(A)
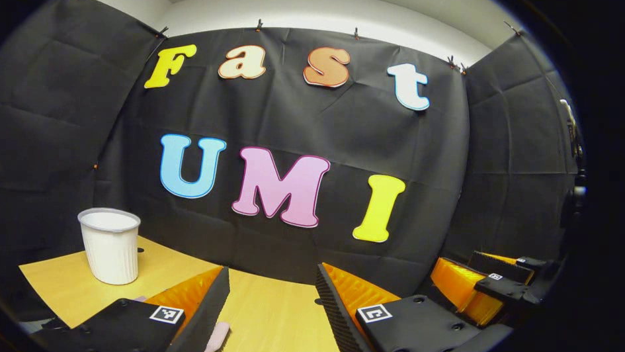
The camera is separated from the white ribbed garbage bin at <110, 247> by 37.7 cm.
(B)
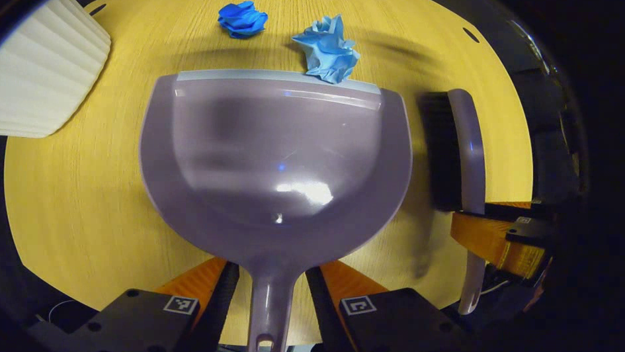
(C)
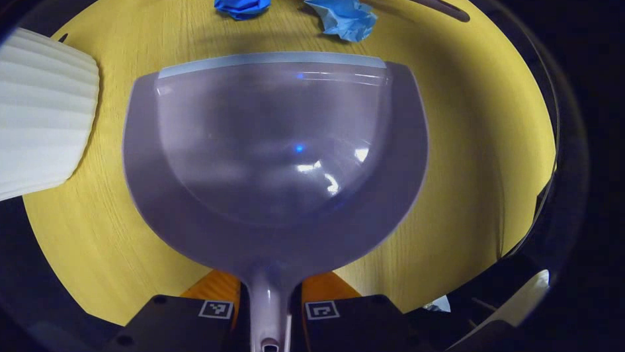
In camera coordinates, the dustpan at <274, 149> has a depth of 16.0 cm.
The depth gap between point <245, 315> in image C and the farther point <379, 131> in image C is 9.8 cm.
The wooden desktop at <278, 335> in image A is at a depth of 44.6 cm.
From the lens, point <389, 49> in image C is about 17.7 cm away.
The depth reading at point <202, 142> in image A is 79.9 cm.
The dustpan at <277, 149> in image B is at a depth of 18.0 cm.
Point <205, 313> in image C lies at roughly 5.9 cm from the camera.
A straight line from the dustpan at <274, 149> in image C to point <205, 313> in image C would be 13.3 cm long.
